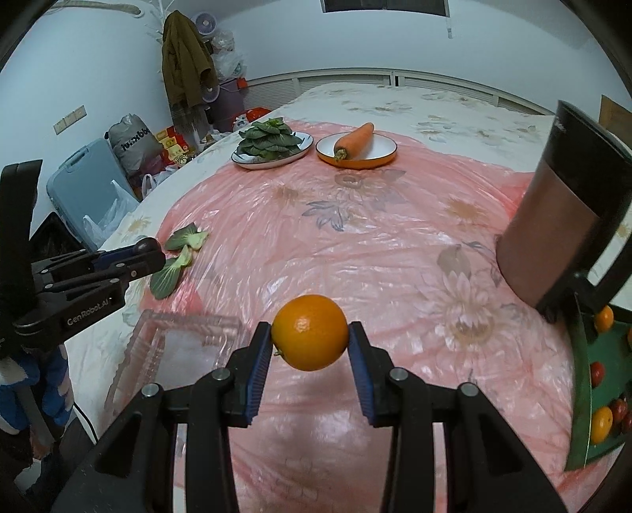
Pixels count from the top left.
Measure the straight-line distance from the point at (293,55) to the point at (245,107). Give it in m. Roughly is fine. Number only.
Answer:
0.72
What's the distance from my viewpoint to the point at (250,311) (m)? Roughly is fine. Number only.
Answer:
0.25
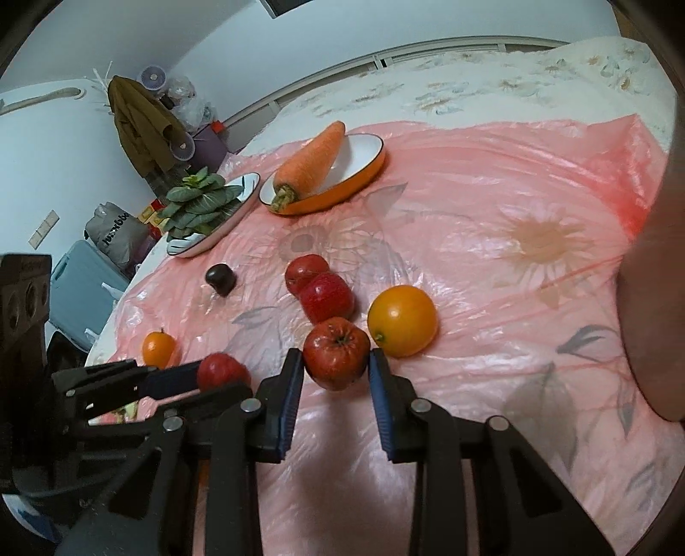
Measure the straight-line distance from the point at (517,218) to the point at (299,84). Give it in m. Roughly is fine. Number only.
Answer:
1.85
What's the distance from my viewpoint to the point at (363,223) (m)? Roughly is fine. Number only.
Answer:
0.22
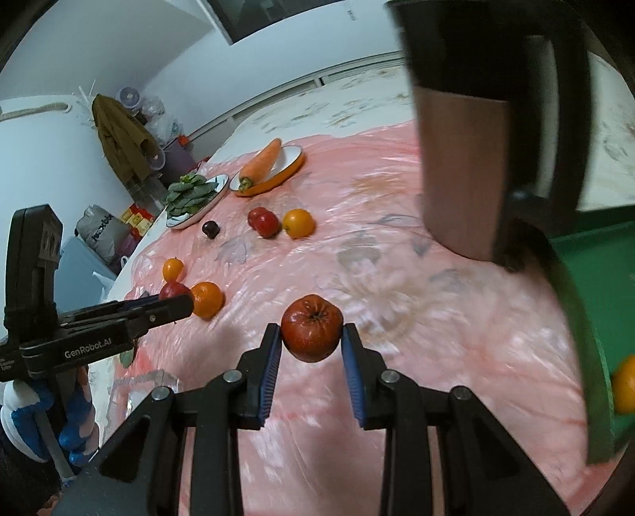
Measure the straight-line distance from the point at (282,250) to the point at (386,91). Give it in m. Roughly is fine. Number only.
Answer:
0.74
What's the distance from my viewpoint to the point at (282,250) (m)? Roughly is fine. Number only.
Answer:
0.29
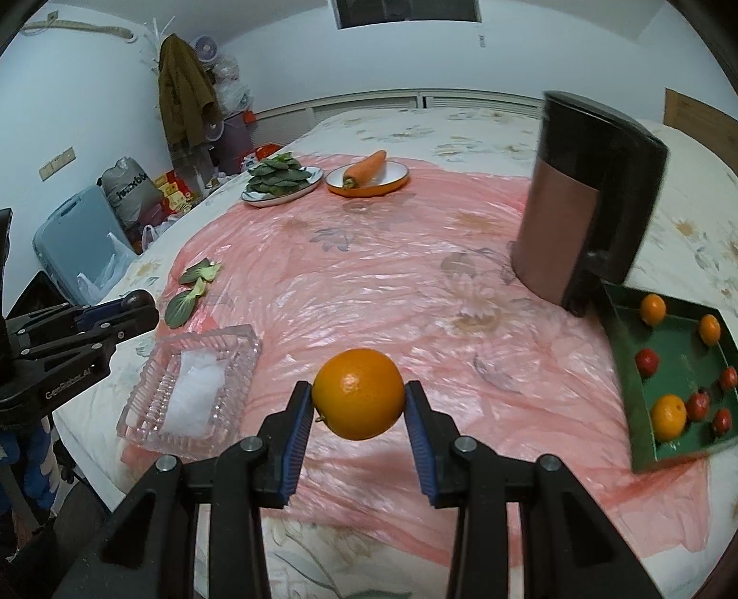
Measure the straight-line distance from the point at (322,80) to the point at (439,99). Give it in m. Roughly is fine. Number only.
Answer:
0.82
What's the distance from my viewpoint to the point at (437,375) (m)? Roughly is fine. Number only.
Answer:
0.24
